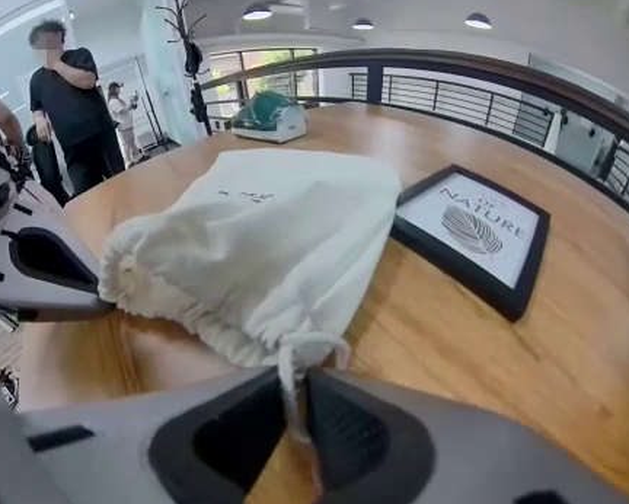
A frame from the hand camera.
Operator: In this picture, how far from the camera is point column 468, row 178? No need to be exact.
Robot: Around 26cm
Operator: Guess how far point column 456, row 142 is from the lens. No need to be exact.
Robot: Around 42cm
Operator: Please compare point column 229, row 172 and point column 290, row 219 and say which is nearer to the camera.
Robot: Point column 290, row 219
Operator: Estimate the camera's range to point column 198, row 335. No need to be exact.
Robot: Around 12cm
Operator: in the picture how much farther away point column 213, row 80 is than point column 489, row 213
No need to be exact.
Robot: Around 156cm
